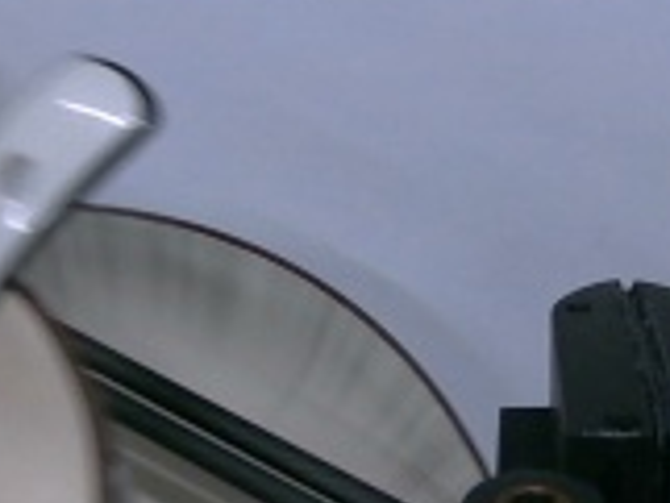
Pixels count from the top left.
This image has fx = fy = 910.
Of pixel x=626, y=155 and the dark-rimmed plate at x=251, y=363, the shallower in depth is the dark-rimmed plate at x=251, y=363.
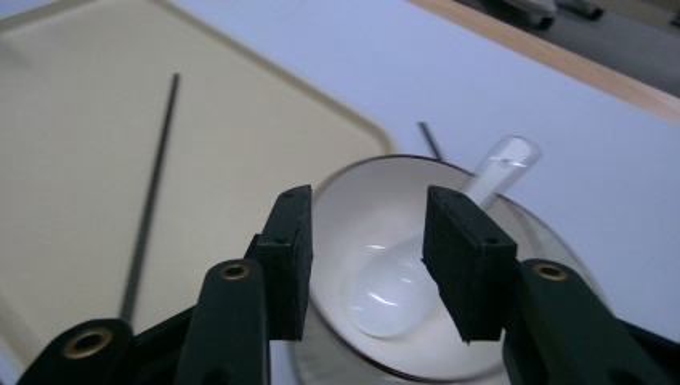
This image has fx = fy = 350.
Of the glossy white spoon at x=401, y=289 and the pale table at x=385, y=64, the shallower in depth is the glossy white spoon.
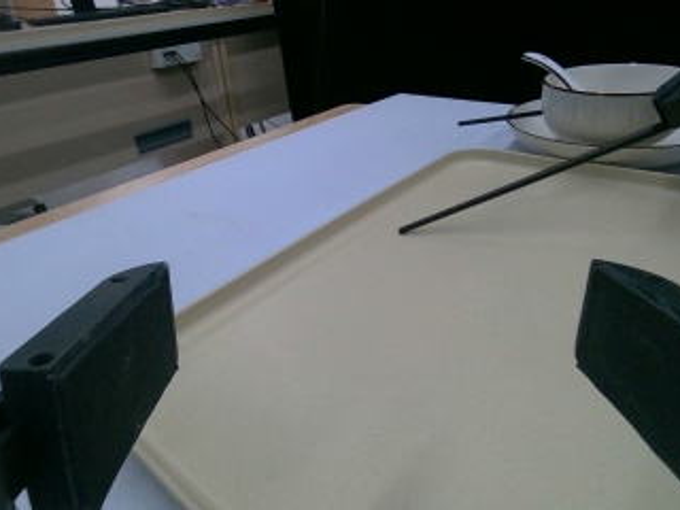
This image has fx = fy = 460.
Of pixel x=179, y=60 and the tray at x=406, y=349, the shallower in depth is the tray at x=406, y=349.
